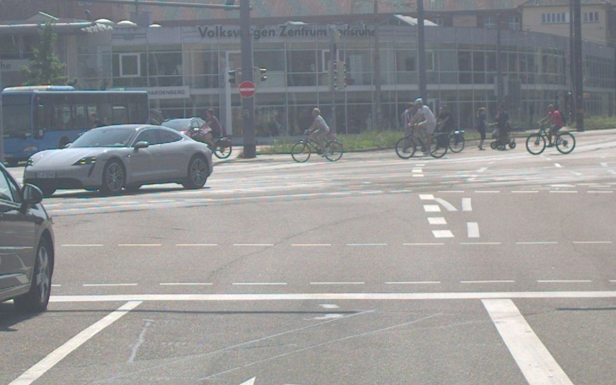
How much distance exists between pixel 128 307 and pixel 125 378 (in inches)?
172

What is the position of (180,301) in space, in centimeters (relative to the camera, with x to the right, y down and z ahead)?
(-107, 91, 1605)

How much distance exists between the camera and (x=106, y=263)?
20.3 m

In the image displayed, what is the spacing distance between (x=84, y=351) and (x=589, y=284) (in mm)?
6774

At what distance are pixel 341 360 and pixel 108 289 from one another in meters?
5.89

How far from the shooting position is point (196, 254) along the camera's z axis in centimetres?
2172

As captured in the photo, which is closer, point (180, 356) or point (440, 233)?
point (180, 356)

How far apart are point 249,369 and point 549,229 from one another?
50.4 feet

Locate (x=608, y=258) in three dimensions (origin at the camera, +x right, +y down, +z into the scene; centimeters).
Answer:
(326, 71, 2105)

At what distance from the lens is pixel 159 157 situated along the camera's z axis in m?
39.1

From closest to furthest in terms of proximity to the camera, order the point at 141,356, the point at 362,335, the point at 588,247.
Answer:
the point at 141,356, the point at 362,335, the point at 588,247

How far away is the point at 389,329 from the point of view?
46.0ft

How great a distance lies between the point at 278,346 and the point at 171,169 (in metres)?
26.9

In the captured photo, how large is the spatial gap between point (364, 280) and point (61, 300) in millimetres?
4086

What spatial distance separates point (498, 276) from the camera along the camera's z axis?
18.7 meters

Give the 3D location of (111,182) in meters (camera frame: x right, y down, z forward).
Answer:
(-3.91, -0.20, 38.09)

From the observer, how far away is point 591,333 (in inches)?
547

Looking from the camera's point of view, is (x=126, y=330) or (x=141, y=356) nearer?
(x=141, y=356)

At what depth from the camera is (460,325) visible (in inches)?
564

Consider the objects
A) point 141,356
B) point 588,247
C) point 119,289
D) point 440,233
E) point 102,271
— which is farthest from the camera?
point 440,233

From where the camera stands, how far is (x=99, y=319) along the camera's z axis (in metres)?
14.6

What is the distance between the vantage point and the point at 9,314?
1506cm

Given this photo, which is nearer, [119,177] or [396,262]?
[396,262]
